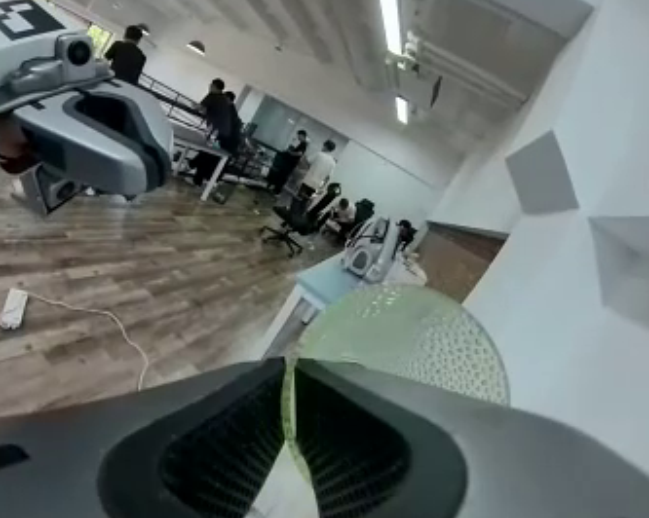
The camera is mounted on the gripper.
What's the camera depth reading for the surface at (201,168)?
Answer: Approx. 3.91 meters
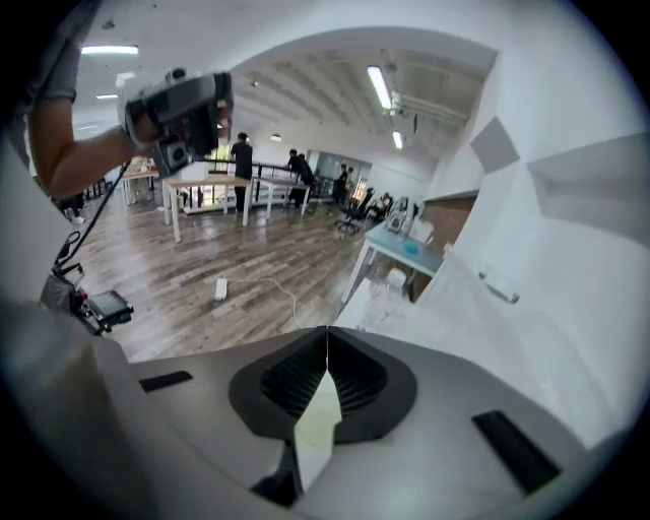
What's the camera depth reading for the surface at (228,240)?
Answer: Approx. 1.94 meters
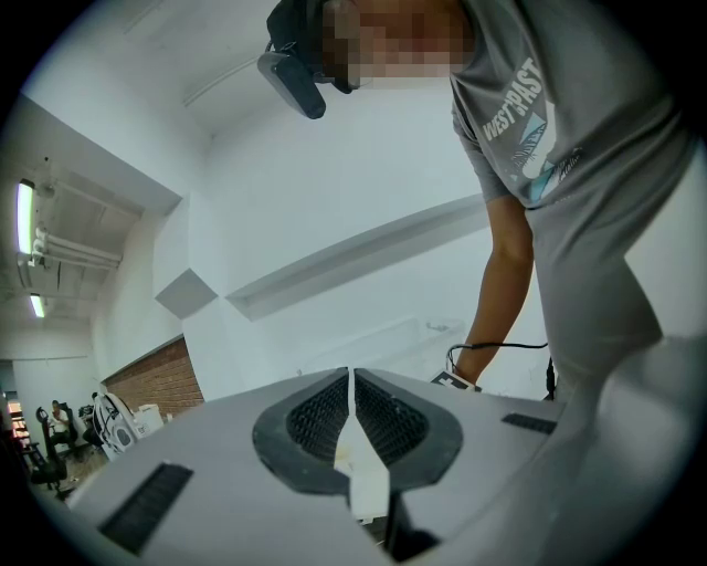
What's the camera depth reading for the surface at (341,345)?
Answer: Approx. 0.79 meters
